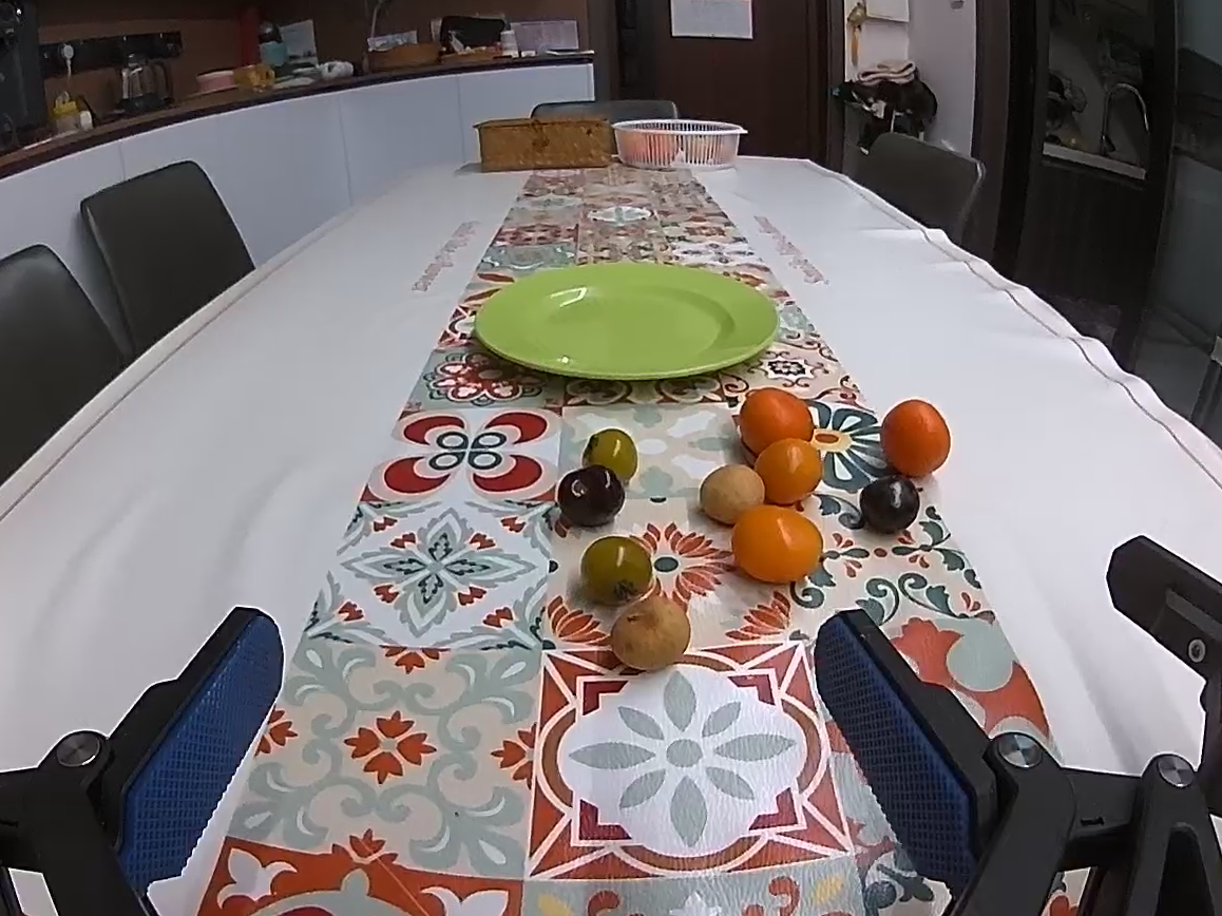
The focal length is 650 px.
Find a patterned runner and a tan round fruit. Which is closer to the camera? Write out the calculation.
Patterned runner: pixel (494, 853), depth ≈ 16.3 cm
Tan round fruit: pixel (728, 491), depth ≈ 27.5 cm
Compare the depths: 16.3 < 27.5
Closer: patterned runner
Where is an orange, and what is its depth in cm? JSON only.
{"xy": [916, 433], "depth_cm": 28.7}
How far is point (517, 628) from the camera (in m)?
0.24
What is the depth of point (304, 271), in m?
0.70
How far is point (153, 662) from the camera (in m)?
0.23
